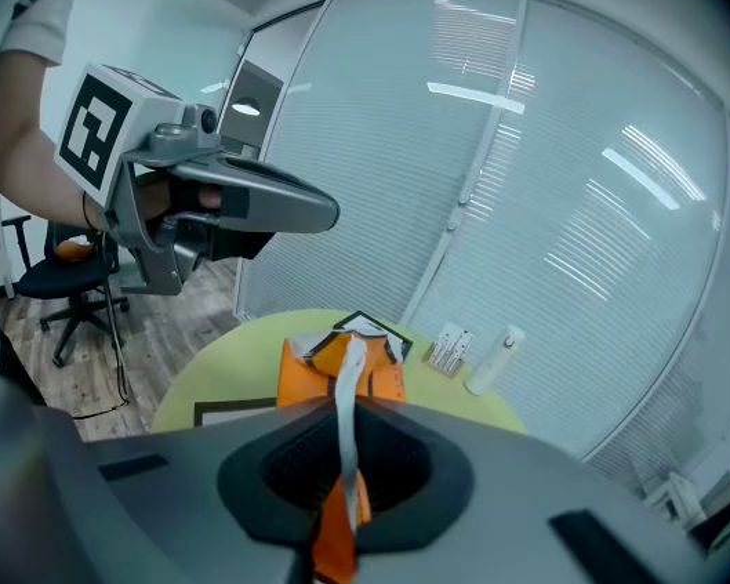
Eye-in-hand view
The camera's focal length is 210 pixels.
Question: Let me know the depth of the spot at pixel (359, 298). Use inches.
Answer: around 32.4 in

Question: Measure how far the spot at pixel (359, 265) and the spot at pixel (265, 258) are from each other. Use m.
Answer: around 0.539 m

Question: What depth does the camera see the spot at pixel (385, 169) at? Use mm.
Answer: around 683 mm

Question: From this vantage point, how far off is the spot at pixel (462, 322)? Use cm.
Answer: around 67.1 cm

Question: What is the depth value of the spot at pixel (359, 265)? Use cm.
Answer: around 79.8 cm

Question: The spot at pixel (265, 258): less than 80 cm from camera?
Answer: nope

